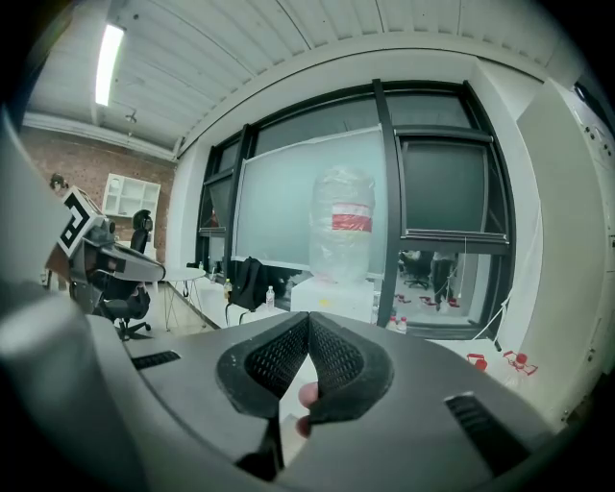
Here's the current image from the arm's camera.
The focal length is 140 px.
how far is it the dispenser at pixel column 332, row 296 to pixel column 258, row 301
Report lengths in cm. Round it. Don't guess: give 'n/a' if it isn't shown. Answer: 102cm
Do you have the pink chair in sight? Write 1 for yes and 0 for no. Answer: 0
